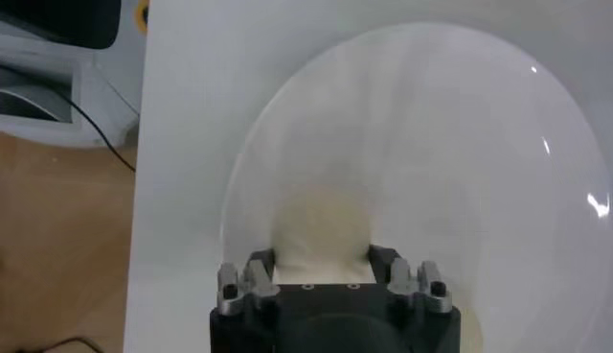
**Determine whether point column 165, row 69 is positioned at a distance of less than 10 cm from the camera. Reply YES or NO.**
NO

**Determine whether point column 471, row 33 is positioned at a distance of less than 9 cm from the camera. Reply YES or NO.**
NO

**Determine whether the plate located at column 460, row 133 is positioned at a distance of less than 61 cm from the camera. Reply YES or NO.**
YES

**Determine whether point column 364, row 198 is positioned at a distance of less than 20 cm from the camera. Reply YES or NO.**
NO

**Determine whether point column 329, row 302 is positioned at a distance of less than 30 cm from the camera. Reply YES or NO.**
YES

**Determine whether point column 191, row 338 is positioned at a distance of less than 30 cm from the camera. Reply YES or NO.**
YES

